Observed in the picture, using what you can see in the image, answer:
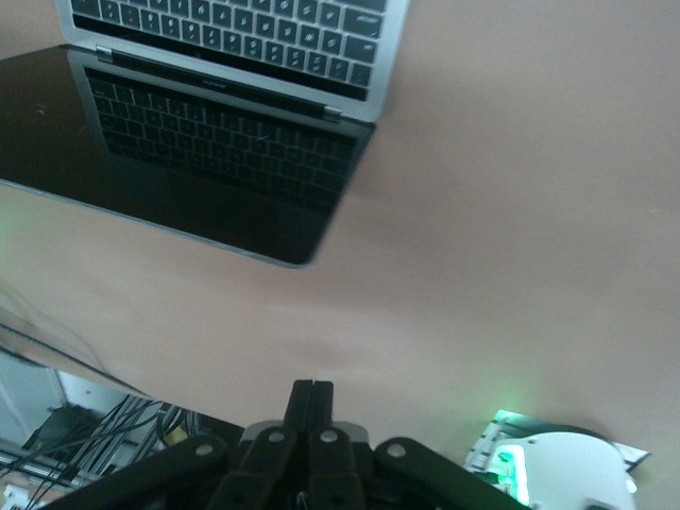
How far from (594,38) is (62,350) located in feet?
2.750

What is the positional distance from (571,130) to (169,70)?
0.353 metres

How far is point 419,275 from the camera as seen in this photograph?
449 mm

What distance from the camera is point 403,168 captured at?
0.385 metres

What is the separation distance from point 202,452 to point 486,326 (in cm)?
41.3

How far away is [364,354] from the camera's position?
1.762 feet

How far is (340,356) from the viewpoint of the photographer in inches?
21.59

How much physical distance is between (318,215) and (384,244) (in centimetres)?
17.5

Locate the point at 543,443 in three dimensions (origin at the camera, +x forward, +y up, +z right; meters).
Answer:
(0.524, -0.240, 0.258)

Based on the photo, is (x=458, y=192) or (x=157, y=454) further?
(x=458, y=192)

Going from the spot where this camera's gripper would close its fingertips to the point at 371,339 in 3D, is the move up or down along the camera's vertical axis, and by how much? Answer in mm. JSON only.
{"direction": "down", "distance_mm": 45}

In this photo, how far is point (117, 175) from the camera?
0.887 ft

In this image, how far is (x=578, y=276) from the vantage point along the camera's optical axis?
40.8 cm

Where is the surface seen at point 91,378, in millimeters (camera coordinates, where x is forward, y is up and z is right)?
(726, -218, -447)

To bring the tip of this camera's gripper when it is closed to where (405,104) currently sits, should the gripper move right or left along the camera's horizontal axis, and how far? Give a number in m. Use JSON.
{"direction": "right", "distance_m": 0.065}

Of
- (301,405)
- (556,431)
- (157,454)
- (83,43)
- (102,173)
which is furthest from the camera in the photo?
(556,431)

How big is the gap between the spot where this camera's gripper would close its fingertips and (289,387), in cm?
47.5

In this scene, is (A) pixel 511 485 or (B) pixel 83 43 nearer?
(B) pixel 83 43

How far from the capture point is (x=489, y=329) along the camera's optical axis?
1.540ft

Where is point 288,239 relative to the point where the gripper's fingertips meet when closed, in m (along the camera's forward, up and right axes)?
(0.089, 0.070, -0.023)

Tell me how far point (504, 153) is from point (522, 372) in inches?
10.98

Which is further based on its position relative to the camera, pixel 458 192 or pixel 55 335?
pixel 55 335

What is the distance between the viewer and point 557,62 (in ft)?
1.020

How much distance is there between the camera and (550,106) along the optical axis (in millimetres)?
329

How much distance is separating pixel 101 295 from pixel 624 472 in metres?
0.754

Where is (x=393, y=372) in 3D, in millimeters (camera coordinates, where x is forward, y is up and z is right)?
(543, -153, 67)

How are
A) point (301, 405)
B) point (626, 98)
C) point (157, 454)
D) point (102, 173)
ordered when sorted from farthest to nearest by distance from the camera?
point (626, 98), point (102, 173), point (301, 405), point (157, 454)
